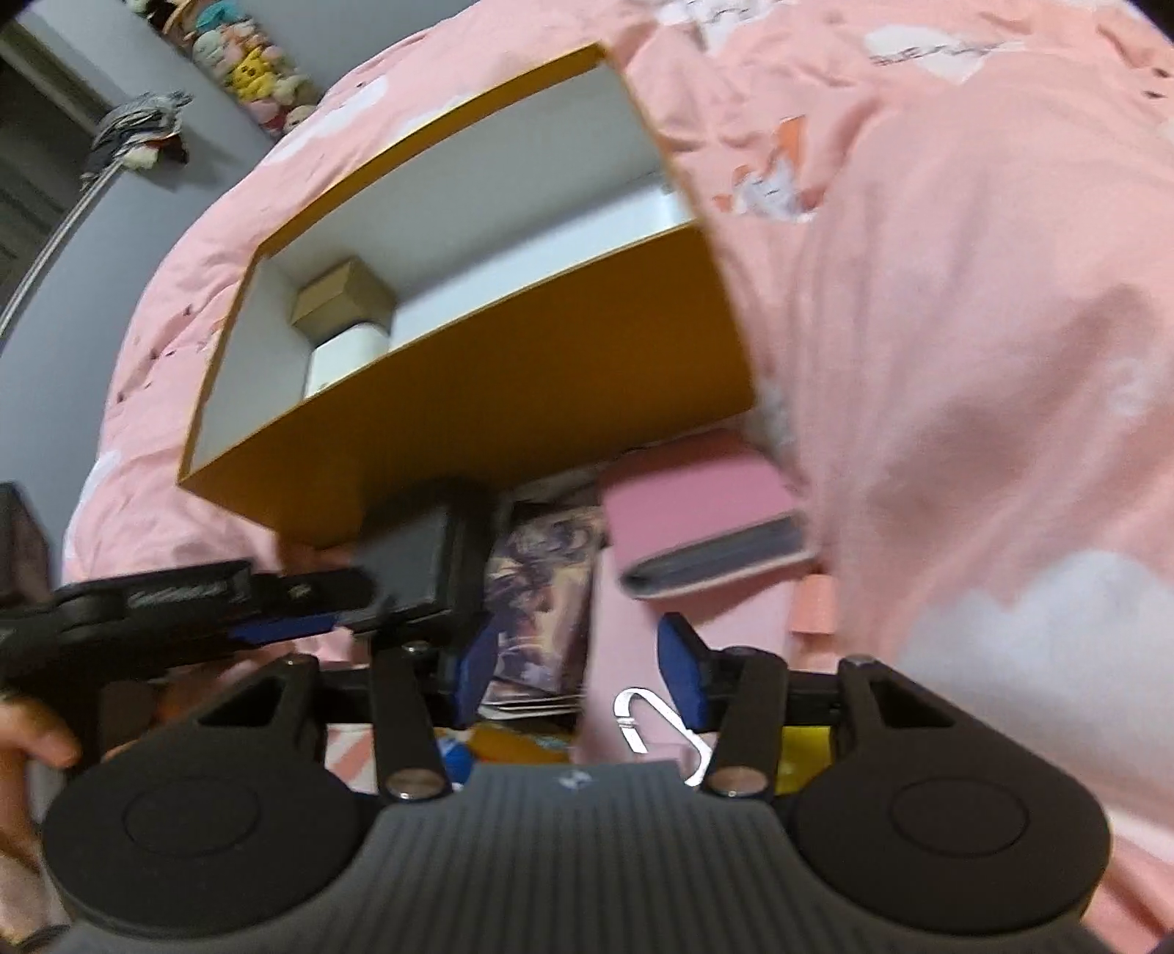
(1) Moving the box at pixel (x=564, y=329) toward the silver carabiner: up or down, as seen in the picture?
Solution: down
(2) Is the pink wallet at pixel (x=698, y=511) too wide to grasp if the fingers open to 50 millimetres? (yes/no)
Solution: yes
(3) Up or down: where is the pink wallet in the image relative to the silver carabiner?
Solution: up
